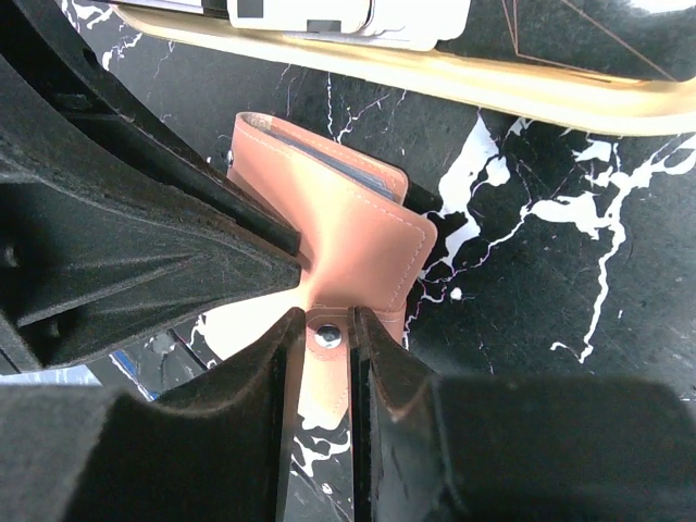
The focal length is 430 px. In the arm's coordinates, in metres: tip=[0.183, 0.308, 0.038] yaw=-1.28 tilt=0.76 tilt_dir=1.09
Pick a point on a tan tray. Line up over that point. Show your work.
Tan tray: pixel (567, 98)
Going straight down, the gripper lands at: (332, 308)
Offset right in the image ≈ 0.065 m
Offset up in the image ≈ 0.071 m
Image right, in the arm's axes = (cos(yaw), sin(yaw)) = (cos(-1.28), sin(-1.28)) = (0.287, -0.958)
Image up, in the arm's axes = (-sin(yaw), cos(yaw)) = (0.958, 0.287)
Move = offset right · image right + offset up · image up = 0.065 · (0.287, -0.958) + 0.071 · (0.958, 0.287) = (0.087, -0.042) m
Goal = tip + move = (0.183, 0.308) + (0.087, -0.042) = (0.270, 0.266) m
Length of the move = √(0.087² + (-0.042)²) = 0.097 m
Lined up already (within 0.02 m)? 0.097 ≥ 0.02, so no
